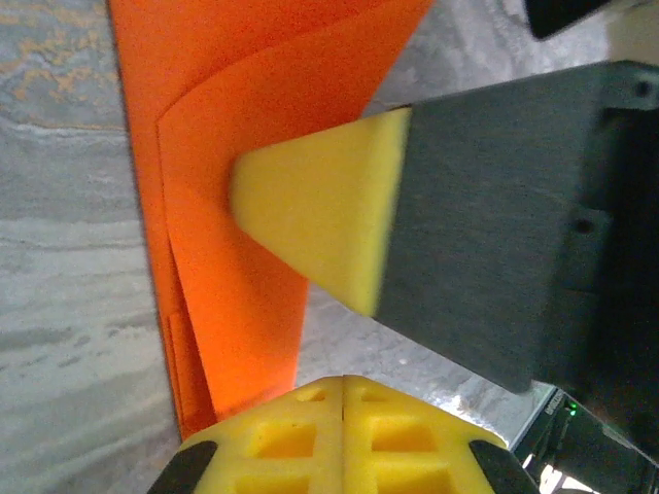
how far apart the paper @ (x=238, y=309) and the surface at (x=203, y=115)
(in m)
about 0.045 m
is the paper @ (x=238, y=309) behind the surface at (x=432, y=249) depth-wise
yep
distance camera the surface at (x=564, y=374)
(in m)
about 0.065 m
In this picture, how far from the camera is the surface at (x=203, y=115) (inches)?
about 3.3 in
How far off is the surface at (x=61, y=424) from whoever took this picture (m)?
about 0.075 m
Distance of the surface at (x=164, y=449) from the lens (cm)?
about 9.2 cm
